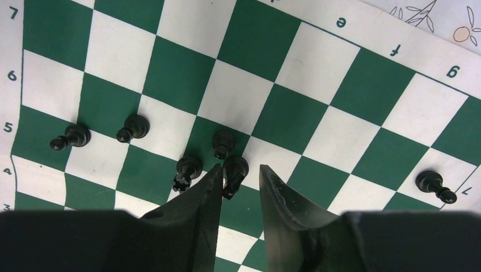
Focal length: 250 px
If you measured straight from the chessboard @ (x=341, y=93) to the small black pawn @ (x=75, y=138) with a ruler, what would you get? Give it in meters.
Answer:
0.170
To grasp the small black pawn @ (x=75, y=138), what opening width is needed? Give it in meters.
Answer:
0.013
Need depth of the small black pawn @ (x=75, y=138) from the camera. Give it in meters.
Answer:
0.157
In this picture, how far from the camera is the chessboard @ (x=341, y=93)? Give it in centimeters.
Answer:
14.8
